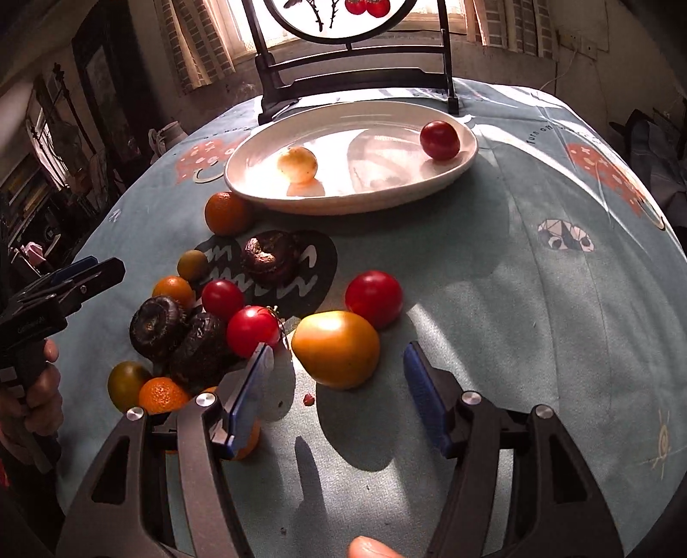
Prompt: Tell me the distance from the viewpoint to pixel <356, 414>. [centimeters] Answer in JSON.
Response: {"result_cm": 12.0}

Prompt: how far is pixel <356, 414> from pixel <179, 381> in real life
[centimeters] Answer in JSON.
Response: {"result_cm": 9.8}

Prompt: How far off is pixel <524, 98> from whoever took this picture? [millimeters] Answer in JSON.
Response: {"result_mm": 343}

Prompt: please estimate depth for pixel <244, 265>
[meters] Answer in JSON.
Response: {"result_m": 0.173}

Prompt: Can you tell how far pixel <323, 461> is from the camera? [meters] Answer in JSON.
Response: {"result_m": 0.107}

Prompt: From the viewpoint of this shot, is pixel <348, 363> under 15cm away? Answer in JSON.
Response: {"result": true}

